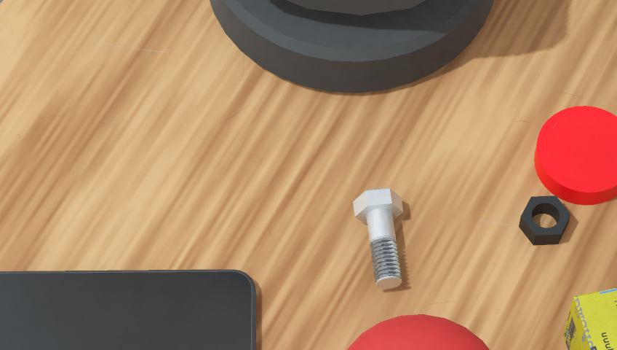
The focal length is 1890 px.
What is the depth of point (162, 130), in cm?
86.9
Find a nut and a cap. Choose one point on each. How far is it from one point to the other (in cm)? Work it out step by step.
Nut: pixel (548, 208), depth ≈ 84.2 cm
Cap: pixel (578, 155), depth ≈ 84.7 cm
Gap across the image ≈ 2.8 cm
Depth gap = 84.7 − 84.2 = 0.5 cm
Total distance = √(gap across the image² + depth gap²) = √(2.8² + 0.5²) = 2.8 cm
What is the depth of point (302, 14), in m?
0.857
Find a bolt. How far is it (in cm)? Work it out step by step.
Pixel: (381, 232)
Edges: (375, 189), (388, 288)
Span in pixels = √((388 − 375)² + (288 − 189)²) = 100 px
Actual span ≈ 4.4 cm
Distance = focal length × actual span ÷ span in pixels = 1890 × 4.4 ÷ 100 = 83.2 cm
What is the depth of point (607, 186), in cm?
84.0
